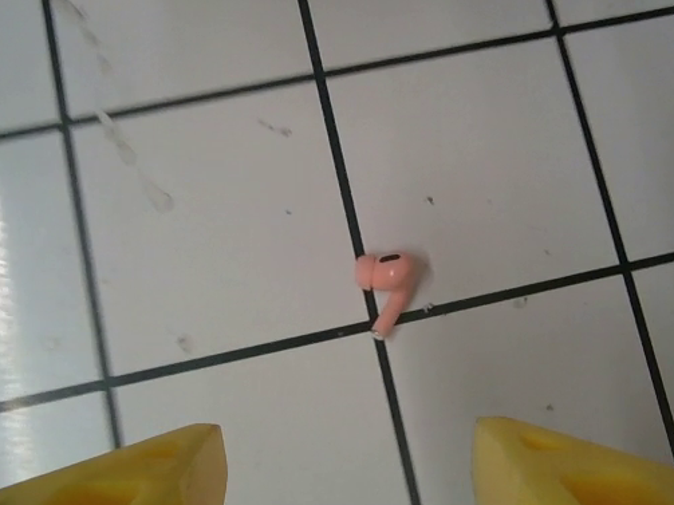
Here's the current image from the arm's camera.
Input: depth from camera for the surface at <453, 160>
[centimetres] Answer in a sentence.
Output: The distance from the camera to the surface at <453, 160> is 20.7 cm.
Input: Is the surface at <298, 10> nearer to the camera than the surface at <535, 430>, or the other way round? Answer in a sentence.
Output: Of the surface at <535, 430> and the surface at <298, 10>, nearest the camera position is the surface at <535, 430>.
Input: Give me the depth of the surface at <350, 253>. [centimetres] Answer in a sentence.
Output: Looking through the camera, the surface at <350, 253> is about 20.1 cm away.
